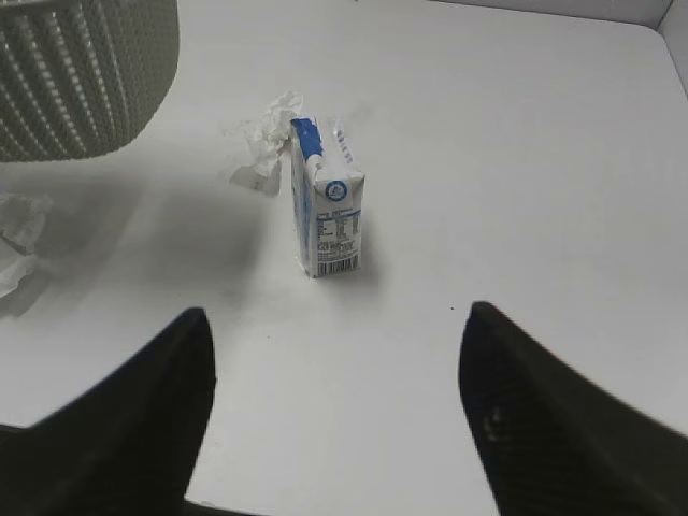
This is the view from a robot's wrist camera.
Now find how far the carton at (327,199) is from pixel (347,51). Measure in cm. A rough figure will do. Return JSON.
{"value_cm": 32}

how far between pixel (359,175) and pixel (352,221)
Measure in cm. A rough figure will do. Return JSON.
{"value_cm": 4}

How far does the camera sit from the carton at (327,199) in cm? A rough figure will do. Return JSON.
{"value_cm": 32}

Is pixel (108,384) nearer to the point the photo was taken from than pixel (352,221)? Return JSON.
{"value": true}

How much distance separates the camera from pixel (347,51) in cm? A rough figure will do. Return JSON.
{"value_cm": 58}

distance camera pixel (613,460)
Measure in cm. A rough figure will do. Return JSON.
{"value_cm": 6}

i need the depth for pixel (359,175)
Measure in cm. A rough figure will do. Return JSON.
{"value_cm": 32}

